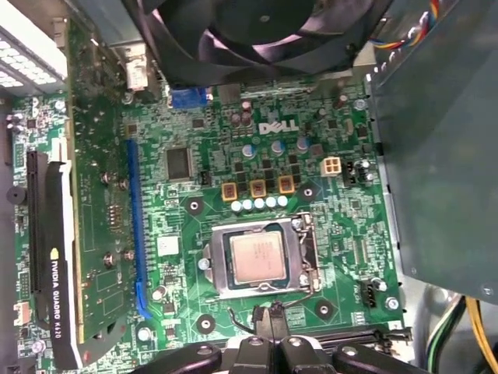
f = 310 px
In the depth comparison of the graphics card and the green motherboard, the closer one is the graphics card.
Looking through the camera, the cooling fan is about 121mm away.
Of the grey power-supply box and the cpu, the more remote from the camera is the cpu.
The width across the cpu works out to 33mm.
